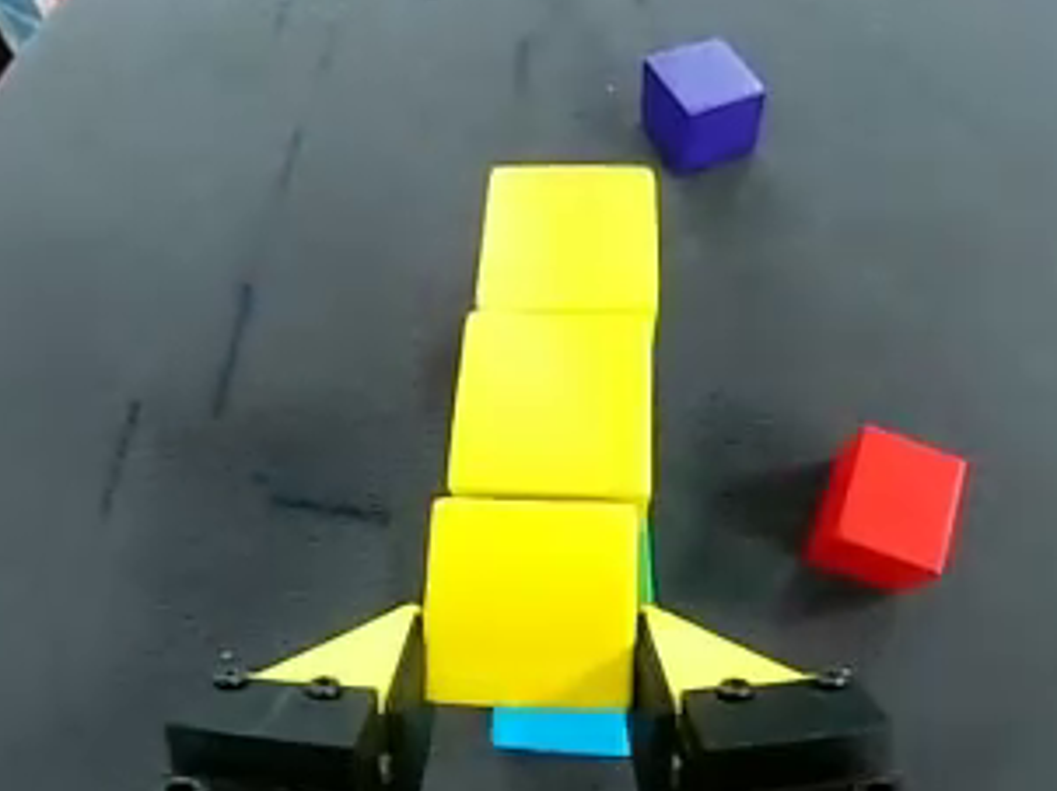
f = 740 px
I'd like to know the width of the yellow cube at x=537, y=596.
Approx. 3.1 centimeters.

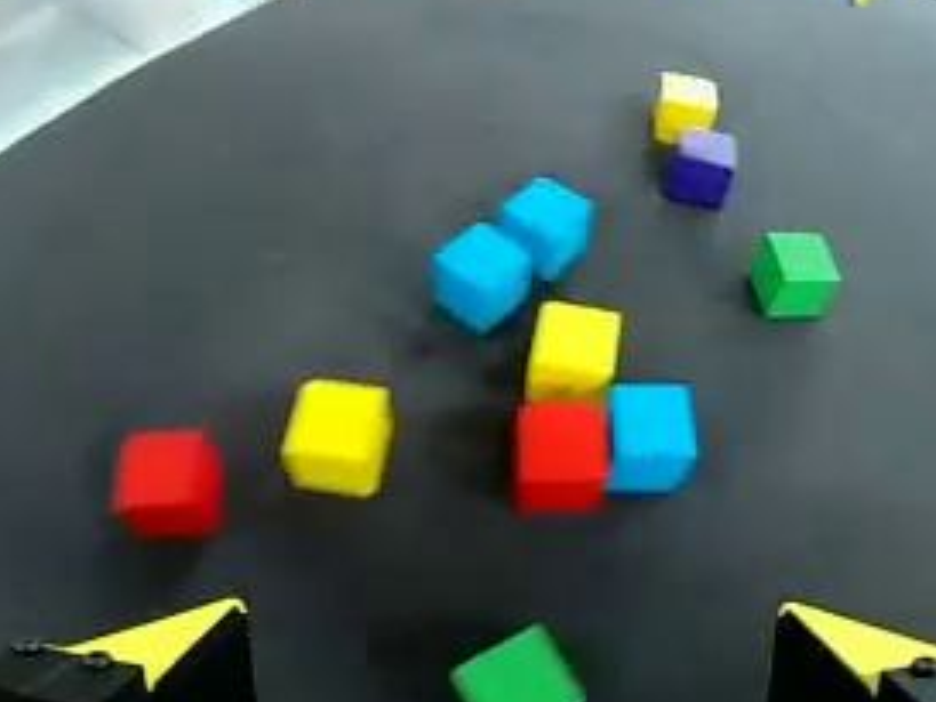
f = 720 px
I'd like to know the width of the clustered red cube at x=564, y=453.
Approx. 3.3 centimeters.

